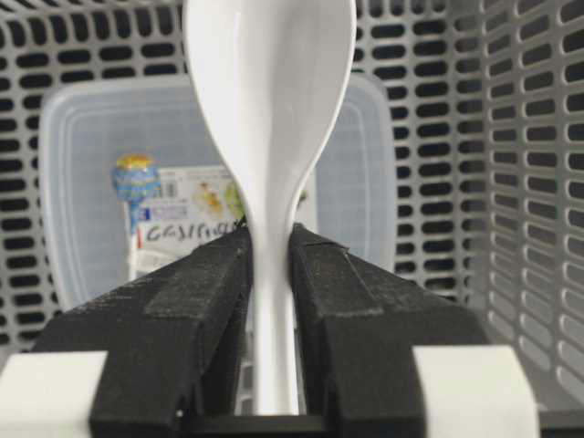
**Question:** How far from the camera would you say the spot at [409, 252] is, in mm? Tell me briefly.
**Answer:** That's 443 mm.

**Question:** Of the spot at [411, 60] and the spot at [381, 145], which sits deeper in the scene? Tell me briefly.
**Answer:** I'd go with the spot at [411, 60].

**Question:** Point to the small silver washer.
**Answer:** I don't see a small silver washer.

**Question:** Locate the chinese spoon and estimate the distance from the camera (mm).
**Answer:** [269, 82], 170 mm

